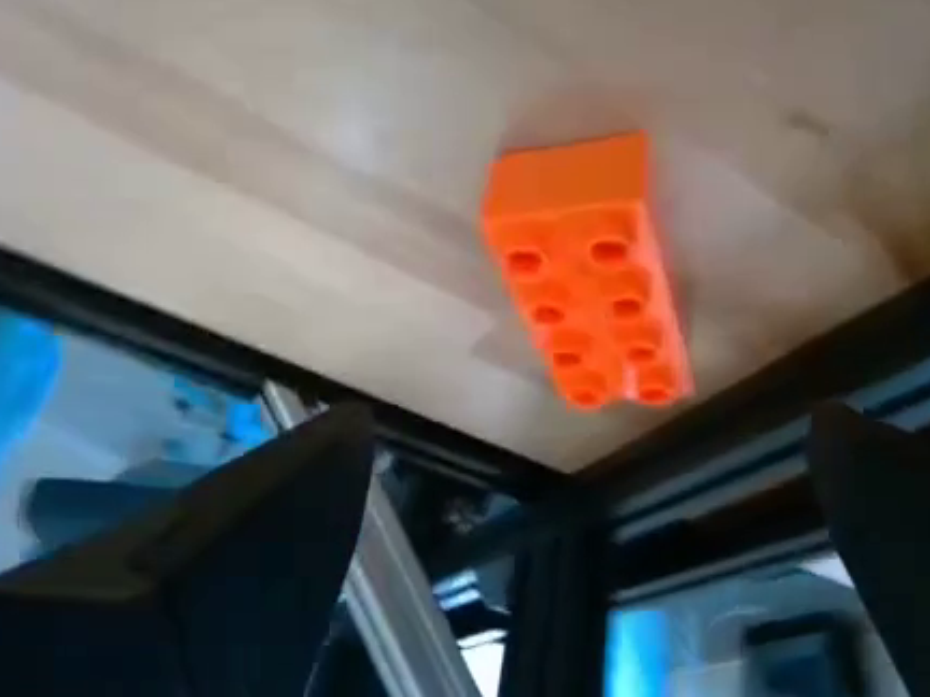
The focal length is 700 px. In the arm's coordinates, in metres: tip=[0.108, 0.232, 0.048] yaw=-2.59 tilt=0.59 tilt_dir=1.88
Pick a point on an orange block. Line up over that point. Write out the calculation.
Orange block: pixel (588, 267)
Spot straight below the gripper: (621, 247)
Gap right in the image ≈ -0.006 m
Gap up in the image ≈ -0.008 m
Image right, in the arm's axes = (cos(yaw), sin(yaw)) = (cos(-2.59), sin(-2.59)) = (-0.852, -0.524)
Image up, in the arm's axes = (-sin(yaw), cos(yaw)) = (0.524, -0.852)
Move = gap right × image right + gap up × image up = -0.006 × (-0.852, -0.524) + (-0.008) × (0.524, -0.852) = (0.001, 0.010) m
Target = tip + move = (0.108, 0.232) + (0.001, 0.010) = (0.109, 0.242) m
Length of the move = √(0.001² + 0.010²) = 0.010 m
Lined up before the move (within 0.02 m)? 0.010 < 0.02, so yes
